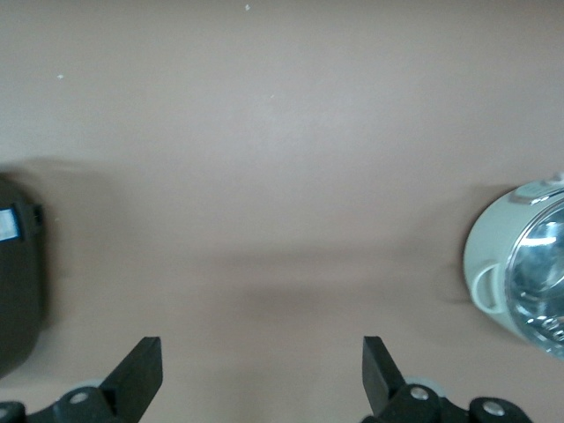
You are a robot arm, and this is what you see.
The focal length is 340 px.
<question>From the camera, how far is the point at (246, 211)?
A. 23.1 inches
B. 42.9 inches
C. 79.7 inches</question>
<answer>A</answer>
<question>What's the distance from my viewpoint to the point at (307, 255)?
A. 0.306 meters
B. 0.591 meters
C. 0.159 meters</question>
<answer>B</answer>
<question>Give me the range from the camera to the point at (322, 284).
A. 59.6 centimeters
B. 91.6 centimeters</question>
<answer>A</answer>
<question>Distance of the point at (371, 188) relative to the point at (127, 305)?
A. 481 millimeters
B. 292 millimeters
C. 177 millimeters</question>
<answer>A</answer>
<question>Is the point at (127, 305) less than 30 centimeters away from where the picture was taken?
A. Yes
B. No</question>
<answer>B</answer>
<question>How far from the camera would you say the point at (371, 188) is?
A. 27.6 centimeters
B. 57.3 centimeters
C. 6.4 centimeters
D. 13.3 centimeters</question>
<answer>B</answer>
